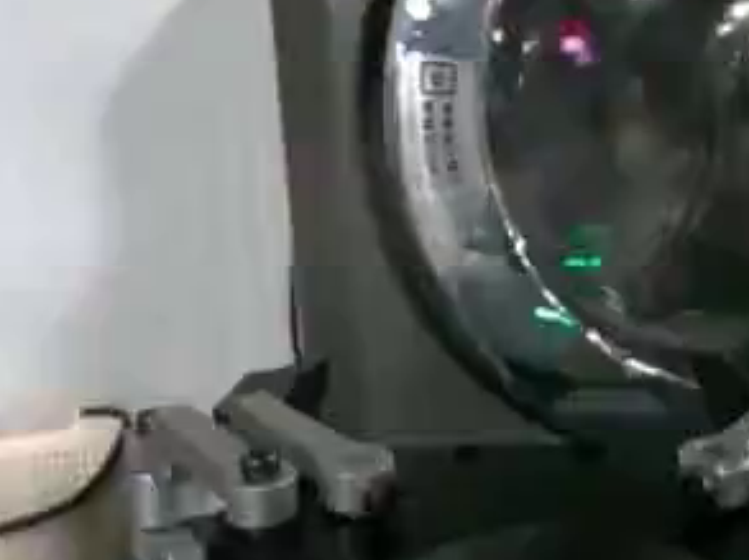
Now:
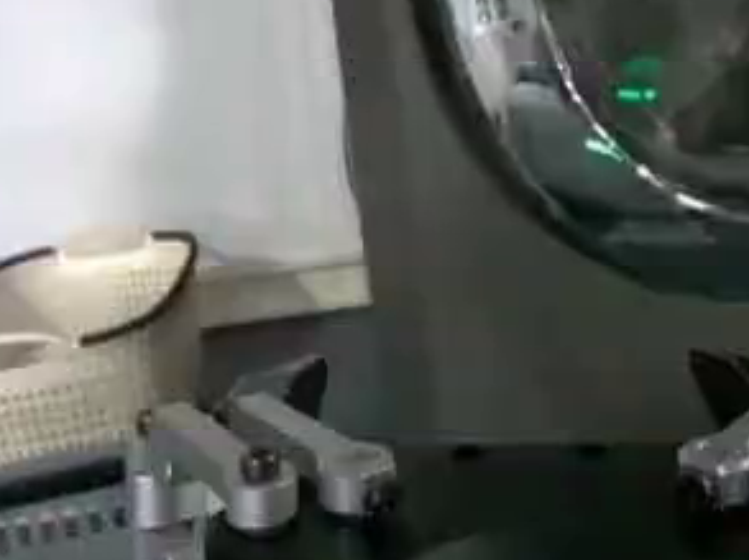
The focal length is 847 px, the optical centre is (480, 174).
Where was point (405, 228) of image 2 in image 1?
[353, 399]
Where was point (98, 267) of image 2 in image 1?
[19, 447]
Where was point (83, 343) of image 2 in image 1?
out of view
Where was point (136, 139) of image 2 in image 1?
[71, 311]
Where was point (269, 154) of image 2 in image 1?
[210, 326]
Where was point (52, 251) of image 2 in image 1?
out of view
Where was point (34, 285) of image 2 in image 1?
out of view
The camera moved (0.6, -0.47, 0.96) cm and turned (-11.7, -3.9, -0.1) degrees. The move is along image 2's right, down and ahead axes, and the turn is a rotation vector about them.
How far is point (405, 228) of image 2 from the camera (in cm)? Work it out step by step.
Match in image 1: (353, 399)
Lens distortion: small
Corrected for the turn = (353, 399) rotated by (11.7, 3.9, 0.1) degrees = (414, 220)
Disparity in x = 414 - 405 = 9 px, too small to triangulate
Estimated depth ~ 60.7 cm
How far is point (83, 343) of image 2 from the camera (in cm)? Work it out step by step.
Match in image 1: out of view, so can't triangulate
Estimated depth ~ 80.9 cm
